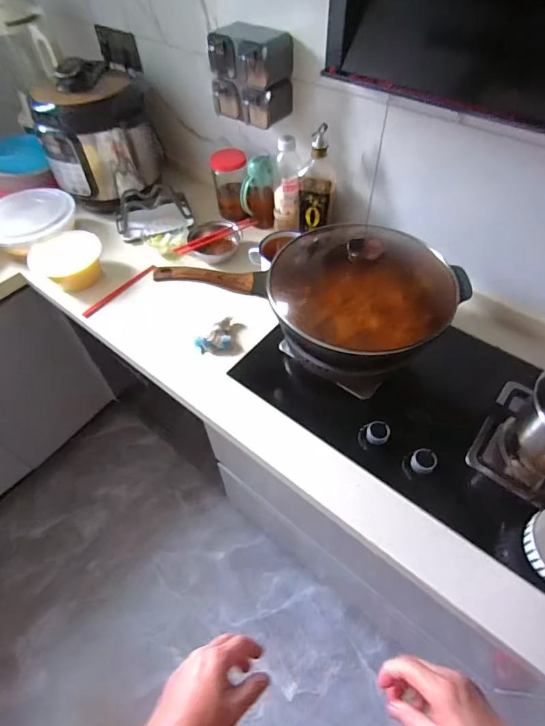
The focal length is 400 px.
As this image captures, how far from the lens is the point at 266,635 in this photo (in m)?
1.246

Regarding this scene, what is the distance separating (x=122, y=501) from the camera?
1.606m

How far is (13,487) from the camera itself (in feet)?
5.004

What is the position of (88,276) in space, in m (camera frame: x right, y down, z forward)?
(-0.462, -0.218, 1.018)

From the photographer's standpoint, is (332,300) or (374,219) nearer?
(332,300)

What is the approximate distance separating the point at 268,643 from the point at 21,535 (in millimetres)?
971

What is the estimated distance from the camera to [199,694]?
0.375 m

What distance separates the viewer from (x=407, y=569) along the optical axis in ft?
2.064

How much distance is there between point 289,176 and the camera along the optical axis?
1.008 metres

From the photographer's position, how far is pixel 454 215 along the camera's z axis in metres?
0.997

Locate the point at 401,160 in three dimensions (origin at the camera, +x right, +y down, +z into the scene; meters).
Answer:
(0.317, -0.498, 0.995)

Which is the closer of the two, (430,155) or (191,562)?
(430,155)

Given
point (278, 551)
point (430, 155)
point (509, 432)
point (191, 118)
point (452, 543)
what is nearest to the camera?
point (452, 543)

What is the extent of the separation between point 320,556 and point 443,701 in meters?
1.000

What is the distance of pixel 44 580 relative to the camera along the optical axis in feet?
4.711

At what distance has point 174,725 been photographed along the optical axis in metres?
0.356

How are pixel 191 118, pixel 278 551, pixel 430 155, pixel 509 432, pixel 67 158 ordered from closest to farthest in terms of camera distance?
1. pixel 509 432
2. pixel 430 155
3. pixel 67 158
4. pixel 191 118
5. pixel 278 551

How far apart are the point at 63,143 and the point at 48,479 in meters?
1.224

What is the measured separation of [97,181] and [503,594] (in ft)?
4.288

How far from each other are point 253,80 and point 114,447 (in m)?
1.498

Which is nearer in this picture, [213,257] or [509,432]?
[509,432]

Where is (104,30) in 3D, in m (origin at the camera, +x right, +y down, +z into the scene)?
(-0.500, -0.990, 1.206)

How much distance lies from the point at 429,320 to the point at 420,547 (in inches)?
15.27
